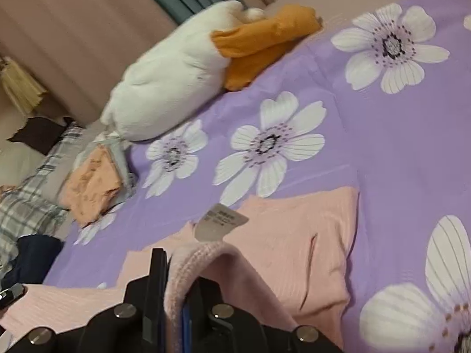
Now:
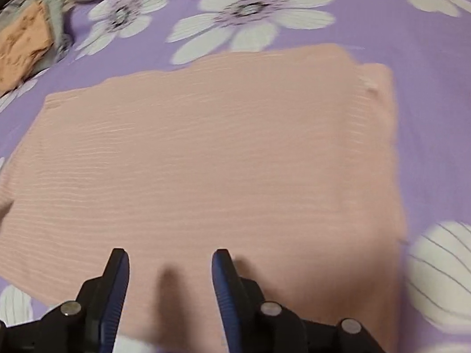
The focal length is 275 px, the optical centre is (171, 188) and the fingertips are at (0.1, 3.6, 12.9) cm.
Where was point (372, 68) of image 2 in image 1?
[341, 195]
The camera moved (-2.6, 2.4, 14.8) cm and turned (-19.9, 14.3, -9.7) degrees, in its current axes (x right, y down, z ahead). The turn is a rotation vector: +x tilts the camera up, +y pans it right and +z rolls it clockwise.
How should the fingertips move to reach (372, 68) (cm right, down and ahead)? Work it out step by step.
Same point in image 1: (341, 195)
Lens distortion: too large to triangulate
Depth ≈ 15.3 cm
Right of the camera ≈ 15.3 cm
Down from the camera ≈ -9.2 cm
Offset = (right, down, depth) − fingertips = (15.3, -9.2, 15.3) − (0.1, 3.6, 12.9) = (15.2, -12.8, 2.4) cm
Between the fingers? no
